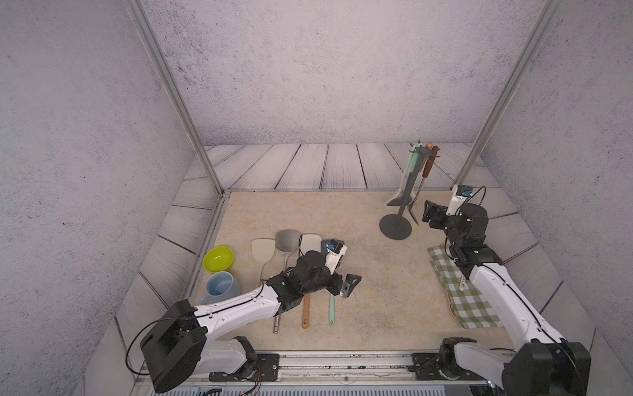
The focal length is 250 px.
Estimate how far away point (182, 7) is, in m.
0.725
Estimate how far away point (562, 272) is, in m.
0.716
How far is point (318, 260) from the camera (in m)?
0.628
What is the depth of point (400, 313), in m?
0.854
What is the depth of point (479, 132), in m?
1.031
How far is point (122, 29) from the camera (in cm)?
68.3
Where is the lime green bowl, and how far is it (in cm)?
(218, 258), 97.8 cm
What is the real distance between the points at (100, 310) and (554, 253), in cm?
124.1
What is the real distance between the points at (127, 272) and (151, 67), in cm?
64.2
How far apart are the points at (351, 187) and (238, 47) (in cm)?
74.7
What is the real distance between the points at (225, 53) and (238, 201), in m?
0.622
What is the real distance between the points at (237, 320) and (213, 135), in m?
0.817
